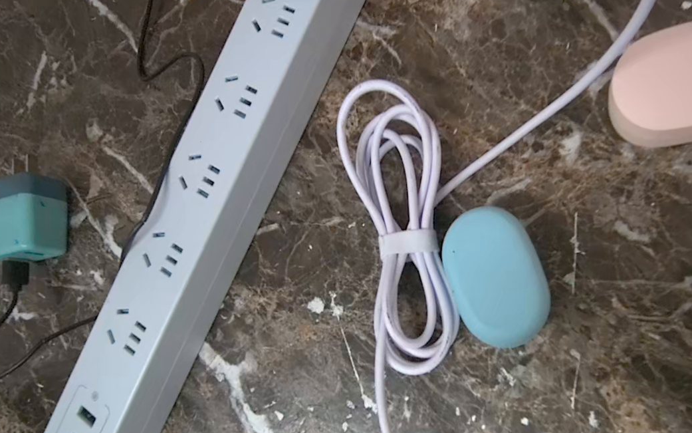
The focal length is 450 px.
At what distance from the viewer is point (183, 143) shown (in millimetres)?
263

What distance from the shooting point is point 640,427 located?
15.9 cm

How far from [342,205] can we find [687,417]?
0.188m

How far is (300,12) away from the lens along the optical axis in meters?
0.248

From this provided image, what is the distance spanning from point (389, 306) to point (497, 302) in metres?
0.048

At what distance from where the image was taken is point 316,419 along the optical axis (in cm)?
22.7

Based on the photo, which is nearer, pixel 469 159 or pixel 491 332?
pixel 491 332

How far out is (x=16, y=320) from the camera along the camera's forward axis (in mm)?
342

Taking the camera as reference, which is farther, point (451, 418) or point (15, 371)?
point (15, 371)

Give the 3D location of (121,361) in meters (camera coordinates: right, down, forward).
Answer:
(-0.112, 0.072, 0.250)

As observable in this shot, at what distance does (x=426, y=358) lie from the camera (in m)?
0.193

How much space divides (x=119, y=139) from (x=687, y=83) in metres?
0.325

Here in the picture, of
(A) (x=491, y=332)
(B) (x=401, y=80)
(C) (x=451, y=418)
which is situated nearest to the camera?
(A) (x=491, y=332)

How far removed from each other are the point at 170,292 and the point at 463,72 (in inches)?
7.20

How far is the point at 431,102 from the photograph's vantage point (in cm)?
23.9

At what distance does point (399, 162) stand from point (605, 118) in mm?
102

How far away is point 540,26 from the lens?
8.69 inches

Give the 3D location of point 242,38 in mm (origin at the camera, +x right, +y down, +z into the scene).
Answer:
(-49, -83, 261)

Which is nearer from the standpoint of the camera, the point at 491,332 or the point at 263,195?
the point at 491,332

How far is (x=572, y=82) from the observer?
207 mm

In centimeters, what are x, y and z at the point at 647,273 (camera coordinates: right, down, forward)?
(13.2, 2.2, 17.2)

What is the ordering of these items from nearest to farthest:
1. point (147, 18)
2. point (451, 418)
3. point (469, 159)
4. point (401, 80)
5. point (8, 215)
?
point (451, 418) → point (469, 159) → point (401, 80) → point (8, 215) → point (147, 18)

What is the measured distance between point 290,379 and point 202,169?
4.36 inches
